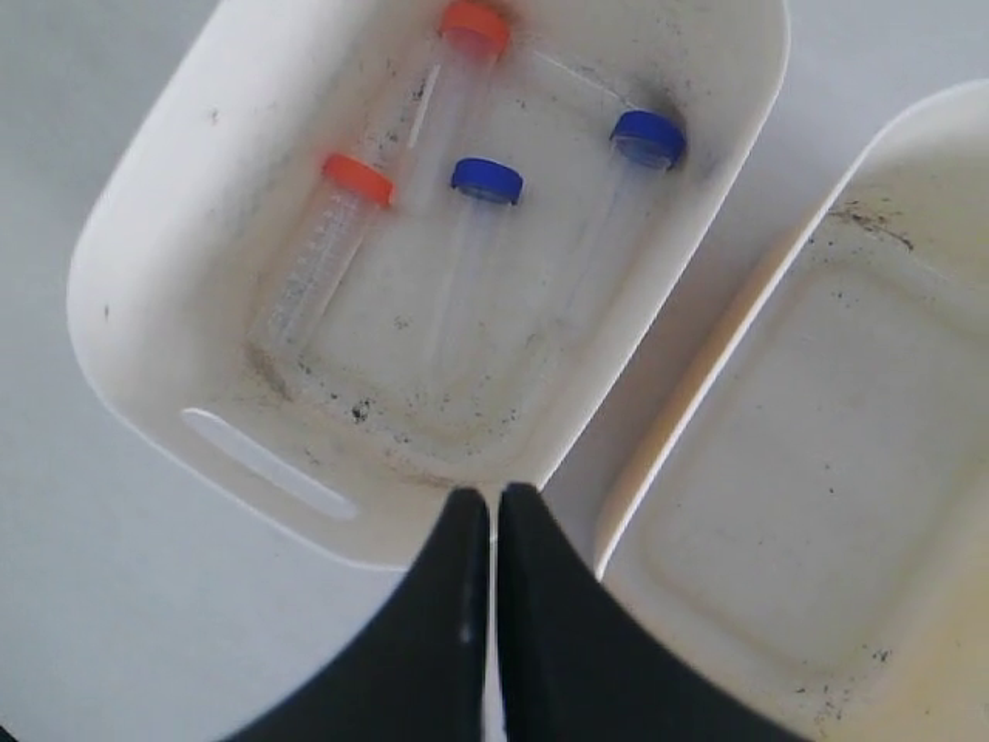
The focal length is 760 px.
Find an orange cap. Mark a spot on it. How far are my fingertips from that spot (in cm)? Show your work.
Where the fingertips would meet: pixel (488, 540), depth ≈ 12.0 cm
Orange cap: pixel (348, 170), depth ≈ 38.7 cm
Ahead = object depth - fingertip depth = 38.7 - 12.0 = 26.7 cm
Right of the fingertips ≈ -7.2 cm
Down from the fingertips ≈ -11.7 cm
Straight-line distance = √(ahead² + right² + down²) = √(26.7² + (-7.2)² + (-11.7)²) = 30.0 cm
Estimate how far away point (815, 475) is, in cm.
36.4
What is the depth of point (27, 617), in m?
0.388
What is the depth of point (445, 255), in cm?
39.2
